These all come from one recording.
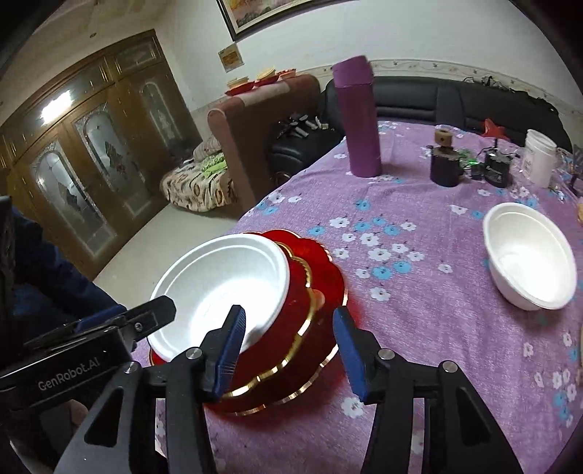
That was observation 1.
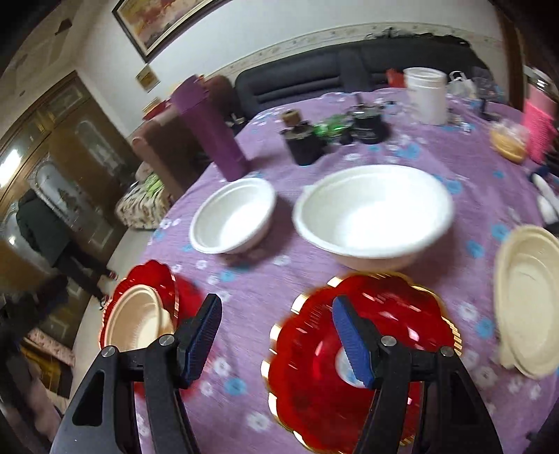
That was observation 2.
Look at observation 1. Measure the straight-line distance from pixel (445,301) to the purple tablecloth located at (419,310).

The distance of pixel (445,301) from the purple tablecloth located at (419,310) is about 3.1 centimetres.

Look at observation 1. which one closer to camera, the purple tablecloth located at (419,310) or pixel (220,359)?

Between the purple tablecloth located at (419,310) and pixel (220,359), the lens is nearest to pixel (220,359).

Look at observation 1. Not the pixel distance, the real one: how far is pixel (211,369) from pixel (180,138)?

Pixel (211,369) and pixel (180,138) sit about 342.4 centimetres from each other.

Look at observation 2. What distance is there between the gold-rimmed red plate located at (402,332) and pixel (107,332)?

Pixel (107,332) lies at a distance from the gold-rimmed red plate located at (402,332) of about 38.3 centimetres.

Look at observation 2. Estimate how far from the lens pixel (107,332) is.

The scene depth at pixel (107,332) is 23.1 centimetres.

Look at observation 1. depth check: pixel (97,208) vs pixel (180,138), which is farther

As for pixel (97,208) and pixel (180,138), the farther away is pixel (180,138).

